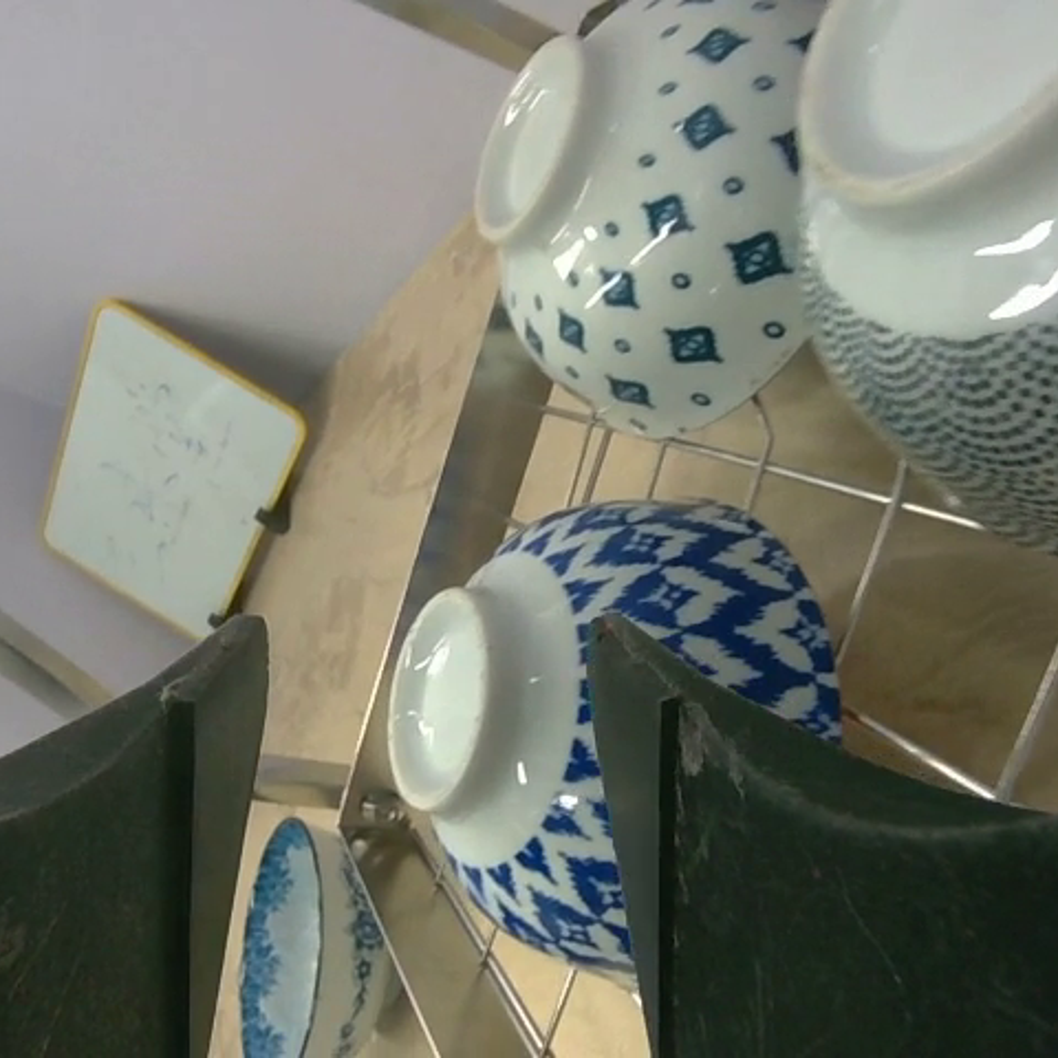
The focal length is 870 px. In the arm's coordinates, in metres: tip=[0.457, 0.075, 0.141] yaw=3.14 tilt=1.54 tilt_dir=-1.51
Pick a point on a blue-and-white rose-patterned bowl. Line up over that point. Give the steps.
Blue-and-white rose-patterned bowl: at (490, 693)
Where the gripper would land: (932, 750)
Gap right in the picture ≈ -0.018 m
Gap up in the picture ≈ 0.000 m
Picture right, in the arm's axes = (cos(yaw), sin(yaw)) = (cos(3.14), sin(3.14)) = (-1.000, 0.002)
Picture up, in the arm's axes = (-sin(yaw), cos(yaw)) = (-0.002, -1.000)
Move = gap right × picture right + gap up × picture up = -0.018 × (-1.000, 0.002) + 0.000 × (-0.002, -1.000) = (0.018, 0.000) m
Goal = tip + move = (0.457, 0.075) + (0.018, 0.000) = (0.475, 0.075) m
Distance to move = √(0.018² + 0.000²) = 0.018 m
Lined up already (within 0.02 m)? 0.018 < 0.02, so yes
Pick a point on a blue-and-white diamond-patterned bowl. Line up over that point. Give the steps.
Blue-and-white diamond-patterned bowl: at (642, 159)
Where the gripper would land: (932, 750)
Gap right in the picture ≈ 0.047 m, ignoring height (the point only appears left of the landing spot because of the viewpoint)
Gap up in the picture ≈ 0.096 m
Picture right, in the arm's axes = (cos(yaw), sin(yaw)) = (cos(3.14), sin(3.14)) = (-1.000, 0.002)
Picture up, in the arm's axes = (-sin(yaw), cos(yaw)) = (-0.002, -1.000)
Move = gap right × picture right + gap up × picture up = 0.047 × (-1.000, 0.002) + 0.096 × (-0.002, -1.000) = (-0.047, -0.096) m
Goal = tip + move = (0.457, 0.075) + (-0.047, -0.096) = (0.410, -0.021) m
Distance to move = √((-0.047)² + (-0.096)²) = 0.107 m
Lined up already (within 0.02 m)? 0.107 ≥ 0.02, so no
